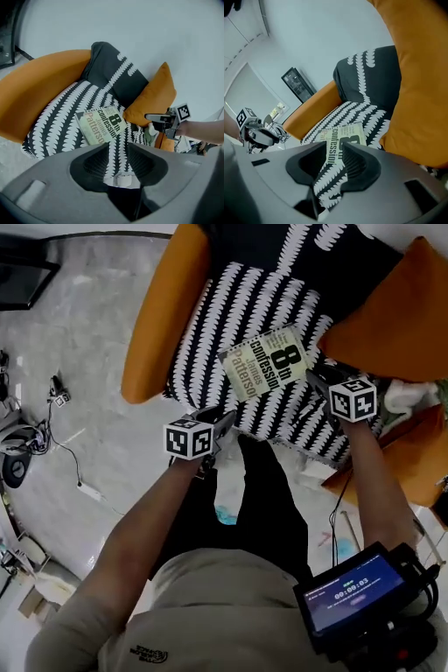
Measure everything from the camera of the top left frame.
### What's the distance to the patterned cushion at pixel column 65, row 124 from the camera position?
Around 24.5 cm.

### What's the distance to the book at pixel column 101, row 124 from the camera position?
Around 30.3 cm.

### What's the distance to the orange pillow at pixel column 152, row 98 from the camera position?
Around 38.6 cm.

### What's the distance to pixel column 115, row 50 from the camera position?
Around 36.6 cm.

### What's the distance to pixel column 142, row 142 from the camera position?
Around 47.4 cm.

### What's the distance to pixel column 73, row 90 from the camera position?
Around 34.9 cm.

